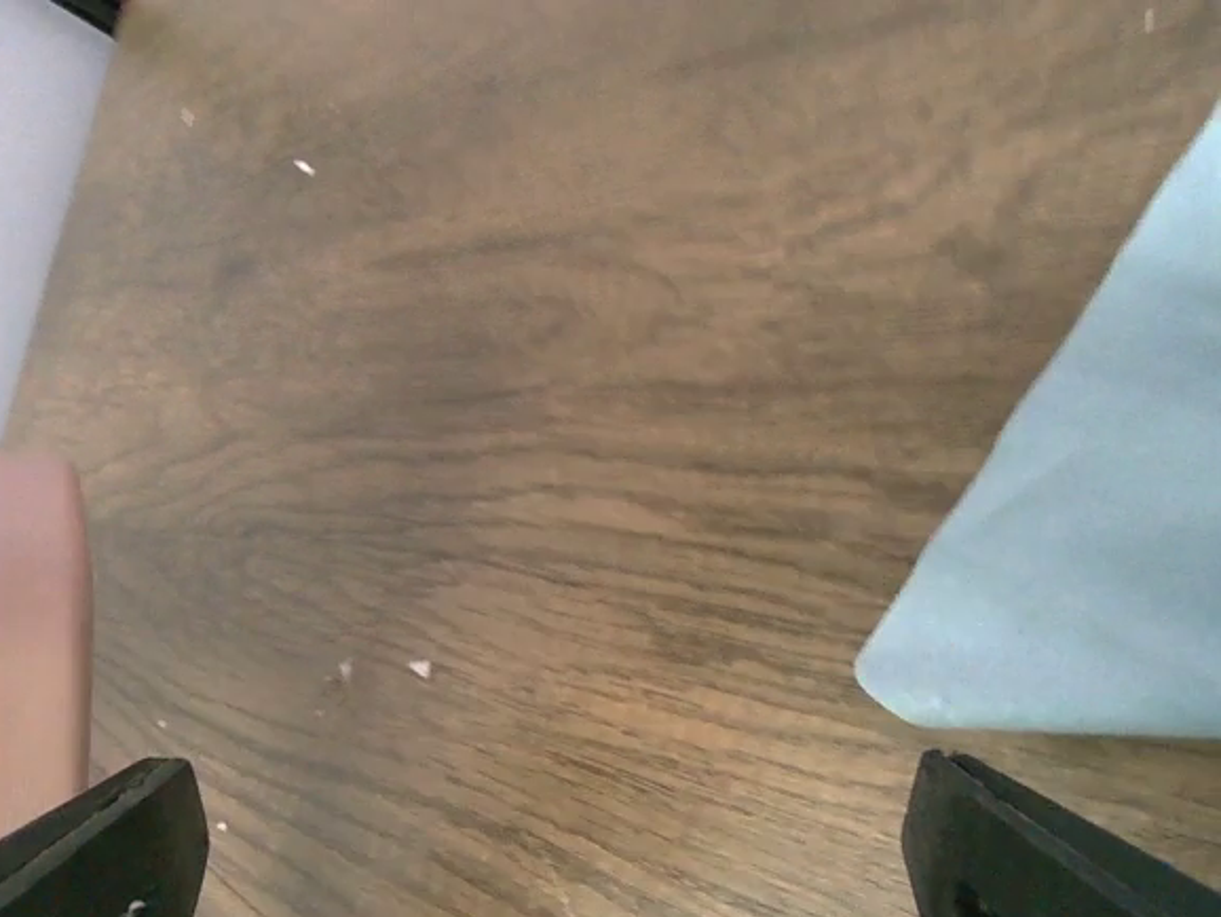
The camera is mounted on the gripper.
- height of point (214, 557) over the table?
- 0.0 inches
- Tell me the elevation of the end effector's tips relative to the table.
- 3.2 inches
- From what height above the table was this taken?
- 6.2 inches
